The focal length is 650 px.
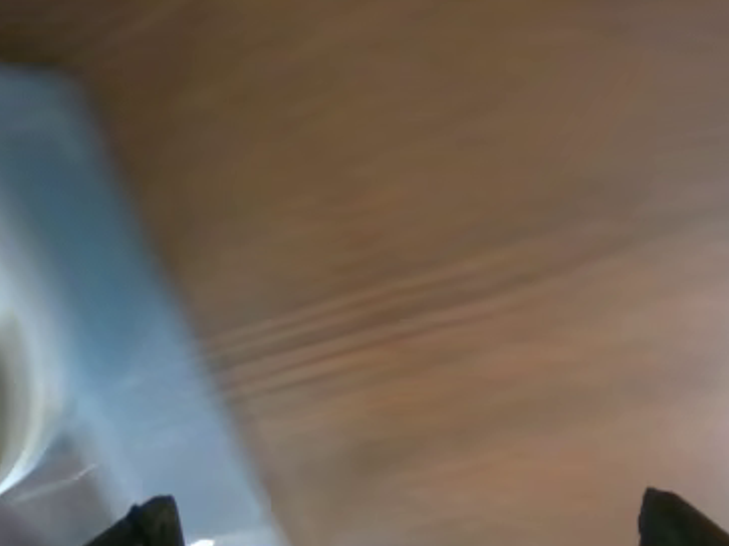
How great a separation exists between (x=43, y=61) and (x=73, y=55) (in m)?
0.016

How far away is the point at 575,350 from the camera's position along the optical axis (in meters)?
0.287

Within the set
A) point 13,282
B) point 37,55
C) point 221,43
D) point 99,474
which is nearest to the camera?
point 13,282

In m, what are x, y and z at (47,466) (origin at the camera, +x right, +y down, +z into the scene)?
(-0.184, 0.113, 0.382)

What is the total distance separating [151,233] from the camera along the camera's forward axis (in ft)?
1.066

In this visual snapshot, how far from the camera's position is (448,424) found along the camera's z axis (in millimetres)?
312

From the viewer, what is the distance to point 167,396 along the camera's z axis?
0.347 m

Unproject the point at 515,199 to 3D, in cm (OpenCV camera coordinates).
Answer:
(6.5, -3.1, 27.7)

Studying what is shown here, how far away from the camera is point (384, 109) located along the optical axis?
28.2 centimetres

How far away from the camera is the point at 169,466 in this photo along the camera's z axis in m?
0.360

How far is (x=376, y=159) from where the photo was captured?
0.945 ft

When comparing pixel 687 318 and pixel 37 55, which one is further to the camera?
pixel 37 55

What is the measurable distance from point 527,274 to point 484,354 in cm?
4.3

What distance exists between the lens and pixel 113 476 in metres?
0.371

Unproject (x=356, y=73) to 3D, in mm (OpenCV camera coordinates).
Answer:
(-3, -85, 281)

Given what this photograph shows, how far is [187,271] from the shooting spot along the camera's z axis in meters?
0.326

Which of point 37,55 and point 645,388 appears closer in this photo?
point 645,388

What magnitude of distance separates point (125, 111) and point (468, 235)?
0.170 meters

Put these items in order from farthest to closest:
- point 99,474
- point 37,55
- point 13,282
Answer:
1. point 99,474
2. point 37,55
3. point 13,282

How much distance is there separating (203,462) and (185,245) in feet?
0.394

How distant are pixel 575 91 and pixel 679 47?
0.041m

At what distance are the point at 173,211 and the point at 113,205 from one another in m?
0.028
